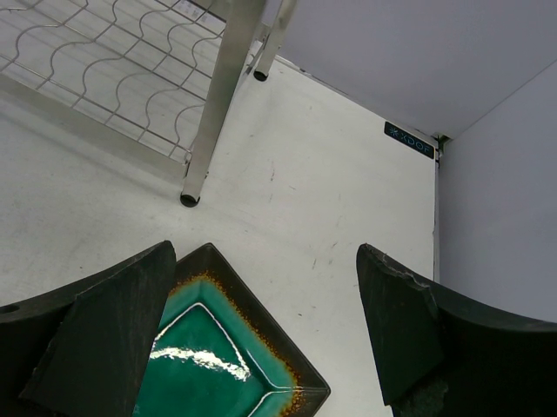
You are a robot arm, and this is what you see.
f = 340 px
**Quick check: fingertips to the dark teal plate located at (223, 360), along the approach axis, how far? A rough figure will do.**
2 cm.

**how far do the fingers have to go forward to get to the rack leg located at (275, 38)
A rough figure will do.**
42 cm.

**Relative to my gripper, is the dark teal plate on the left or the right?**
Left.

